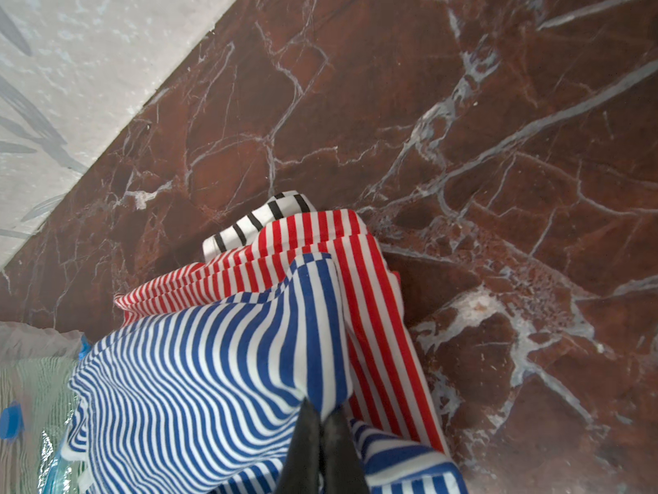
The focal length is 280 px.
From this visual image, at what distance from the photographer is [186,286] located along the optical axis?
19.9 centimetres

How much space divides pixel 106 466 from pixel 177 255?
164 millimetres

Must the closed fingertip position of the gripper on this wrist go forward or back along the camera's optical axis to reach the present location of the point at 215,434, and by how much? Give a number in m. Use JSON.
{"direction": "forward", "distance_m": 0.055}

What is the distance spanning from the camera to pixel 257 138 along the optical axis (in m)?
0.25

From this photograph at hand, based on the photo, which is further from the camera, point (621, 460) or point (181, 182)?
point (181, 182)

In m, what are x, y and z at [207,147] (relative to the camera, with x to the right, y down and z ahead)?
(-0.121, -0.093, 0.272)

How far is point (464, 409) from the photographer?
6.46 inches

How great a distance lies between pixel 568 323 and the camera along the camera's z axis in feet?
0.49

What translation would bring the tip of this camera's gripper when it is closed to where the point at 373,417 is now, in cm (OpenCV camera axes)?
(2.5, 2.7, 4.3)

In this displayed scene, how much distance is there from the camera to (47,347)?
373 mm

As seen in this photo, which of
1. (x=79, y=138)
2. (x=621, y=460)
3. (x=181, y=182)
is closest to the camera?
(x=621, y=460)

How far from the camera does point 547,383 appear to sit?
15.0cm

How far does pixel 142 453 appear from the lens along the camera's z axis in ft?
0.59

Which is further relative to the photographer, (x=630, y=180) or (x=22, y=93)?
(x=22, y=93)

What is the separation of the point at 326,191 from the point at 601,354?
17.8 cm

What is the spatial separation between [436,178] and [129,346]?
225mm

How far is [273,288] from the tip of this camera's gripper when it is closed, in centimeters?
8.3

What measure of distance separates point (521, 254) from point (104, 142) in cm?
47.8

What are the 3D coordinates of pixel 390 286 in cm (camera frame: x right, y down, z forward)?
(3.2, 1.9, 14.8)

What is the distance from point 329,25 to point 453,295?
0.701 feet

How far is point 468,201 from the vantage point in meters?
0.17

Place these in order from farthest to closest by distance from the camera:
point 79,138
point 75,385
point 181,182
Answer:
point 79,138, point 181,182, point 75,385

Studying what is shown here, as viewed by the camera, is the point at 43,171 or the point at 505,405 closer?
the point at 505,405

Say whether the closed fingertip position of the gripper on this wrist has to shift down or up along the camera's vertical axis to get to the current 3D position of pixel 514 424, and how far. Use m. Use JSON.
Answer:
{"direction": "down", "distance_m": 0.038}

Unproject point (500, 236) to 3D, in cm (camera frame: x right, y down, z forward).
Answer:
(9.8, -0.5, 16.4)

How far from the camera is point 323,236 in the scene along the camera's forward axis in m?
0.17

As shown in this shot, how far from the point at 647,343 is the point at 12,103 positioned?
56.6cm
